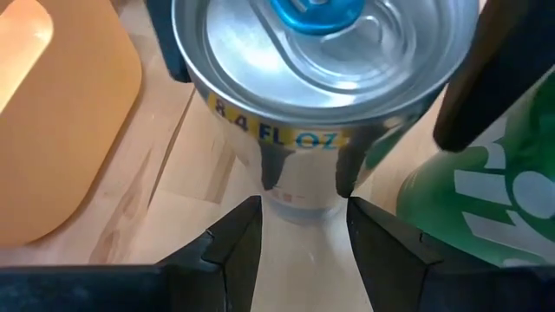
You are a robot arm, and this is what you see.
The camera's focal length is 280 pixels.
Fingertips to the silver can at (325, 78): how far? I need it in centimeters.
6.3
